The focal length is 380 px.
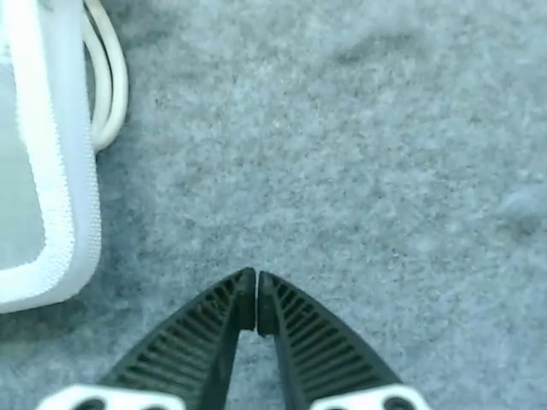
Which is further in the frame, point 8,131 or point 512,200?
point 8,131

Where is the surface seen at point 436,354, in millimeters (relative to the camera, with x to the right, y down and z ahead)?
(50, 49, 127)

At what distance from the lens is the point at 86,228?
0.12 m

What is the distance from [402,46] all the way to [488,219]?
0.07 metres

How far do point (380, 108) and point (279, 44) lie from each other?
47mm

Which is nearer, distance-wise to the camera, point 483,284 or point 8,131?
point 483,284

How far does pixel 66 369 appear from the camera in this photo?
138 millimetres

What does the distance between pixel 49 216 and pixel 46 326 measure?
4.9 cm

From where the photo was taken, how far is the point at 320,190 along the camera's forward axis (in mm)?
140

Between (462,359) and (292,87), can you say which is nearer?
(462,359)

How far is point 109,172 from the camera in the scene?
0.15m

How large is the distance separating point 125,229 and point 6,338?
6.0 cm

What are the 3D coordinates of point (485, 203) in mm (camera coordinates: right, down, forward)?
(70, -1, 134)

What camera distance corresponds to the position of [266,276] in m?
0.12

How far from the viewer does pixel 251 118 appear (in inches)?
5.83

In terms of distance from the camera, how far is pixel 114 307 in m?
0.14

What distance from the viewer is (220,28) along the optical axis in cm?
15.6

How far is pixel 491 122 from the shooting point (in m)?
0.14

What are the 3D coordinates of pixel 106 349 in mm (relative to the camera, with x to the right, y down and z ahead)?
(-63, 52, 138)

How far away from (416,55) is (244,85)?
6.6cm

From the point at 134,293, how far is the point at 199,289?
0.02m
